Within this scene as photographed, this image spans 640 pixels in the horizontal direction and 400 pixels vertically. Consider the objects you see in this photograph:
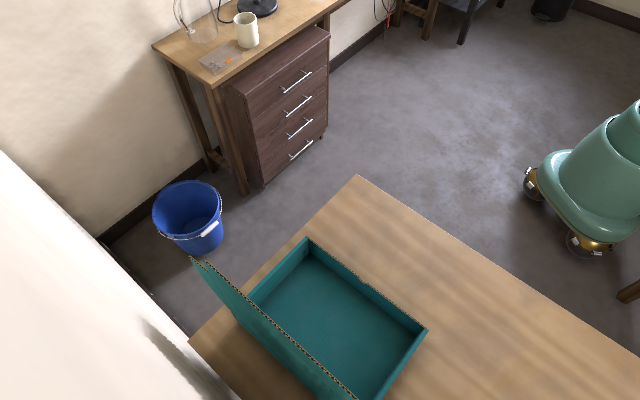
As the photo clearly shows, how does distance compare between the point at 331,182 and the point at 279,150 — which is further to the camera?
the point at 331,182

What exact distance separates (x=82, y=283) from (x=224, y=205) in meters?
1.56

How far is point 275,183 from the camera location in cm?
201.6

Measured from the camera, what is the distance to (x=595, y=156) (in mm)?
1501

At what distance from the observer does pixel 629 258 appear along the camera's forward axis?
1.77 meters

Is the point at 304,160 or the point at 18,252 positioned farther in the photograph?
the point at 304,160

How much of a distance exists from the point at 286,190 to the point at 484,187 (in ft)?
3.36

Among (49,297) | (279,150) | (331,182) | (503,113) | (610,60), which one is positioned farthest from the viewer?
(610,60)

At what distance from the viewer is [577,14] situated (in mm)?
2855

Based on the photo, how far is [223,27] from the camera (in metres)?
1.49

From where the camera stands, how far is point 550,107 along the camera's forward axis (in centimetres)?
231.9

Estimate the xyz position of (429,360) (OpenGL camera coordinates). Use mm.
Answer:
(222, -326, -784)

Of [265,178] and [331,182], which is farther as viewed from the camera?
[331,182]

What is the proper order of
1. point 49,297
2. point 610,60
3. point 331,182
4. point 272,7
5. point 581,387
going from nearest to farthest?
point 49,297, point 581,387, point 272,7, point 331,182, point 610,60

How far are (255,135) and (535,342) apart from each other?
1.24 m

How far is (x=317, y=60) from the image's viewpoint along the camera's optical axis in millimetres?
1683

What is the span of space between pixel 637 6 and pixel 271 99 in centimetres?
275.0

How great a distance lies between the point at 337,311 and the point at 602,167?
128.1 cm

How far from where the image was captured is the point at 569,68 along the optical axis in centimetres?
251.7

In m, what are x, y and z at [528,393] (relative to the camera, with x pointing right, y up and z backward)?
(0.405, -0.376, -0.750)

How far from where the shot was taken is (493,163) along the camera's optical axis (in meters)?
2.08

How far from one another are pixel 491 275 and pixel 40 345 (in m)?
0.89

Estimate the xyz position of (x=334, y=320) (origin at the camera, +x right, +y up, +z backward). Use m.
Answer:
(0.031, -0.258, -0.826)
